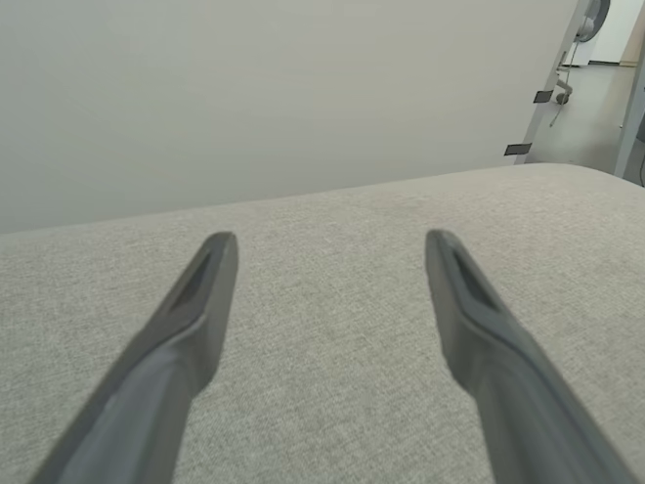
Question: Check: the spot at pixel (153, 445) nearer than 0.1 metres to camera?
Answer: yes

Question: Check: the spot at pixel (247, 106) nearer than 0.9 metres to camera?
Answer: yes

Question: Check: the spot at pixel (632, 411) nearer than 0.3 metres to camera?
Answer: yes

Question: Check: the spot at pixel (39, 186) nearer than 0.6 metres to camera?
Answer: yes

